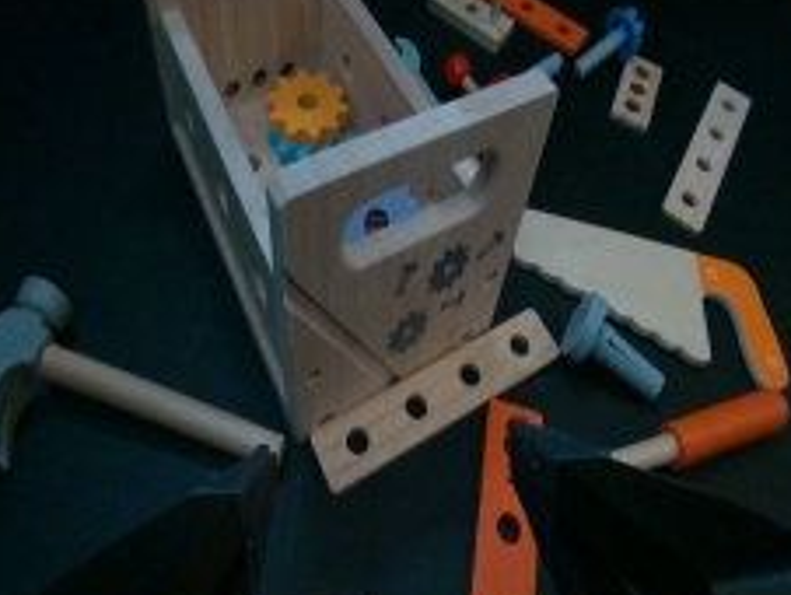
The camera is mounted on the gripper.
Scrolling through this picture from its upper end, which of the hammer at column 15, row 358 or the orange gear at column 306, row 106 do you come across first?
the orange gear
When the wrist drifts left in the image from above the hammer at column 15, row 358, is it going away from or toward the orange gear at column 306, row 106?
away from
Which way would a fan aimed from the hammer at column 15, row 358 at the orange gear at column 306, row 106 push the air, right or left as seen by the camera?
right
